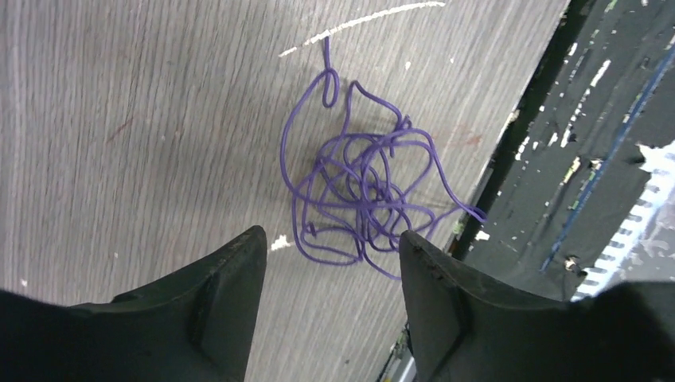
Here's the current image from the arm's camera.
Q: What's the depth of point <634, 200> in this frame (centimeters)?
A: 22 cm
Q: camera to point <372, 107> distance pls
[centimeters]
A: 17 cm
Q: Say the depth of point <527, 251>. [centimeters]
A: 23 cm
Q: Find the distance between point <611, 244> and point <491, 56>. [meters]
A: 0.17 m
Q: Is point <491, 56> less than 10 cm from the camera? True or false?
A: false
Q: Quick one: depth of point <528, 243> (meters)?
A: 0.22 m
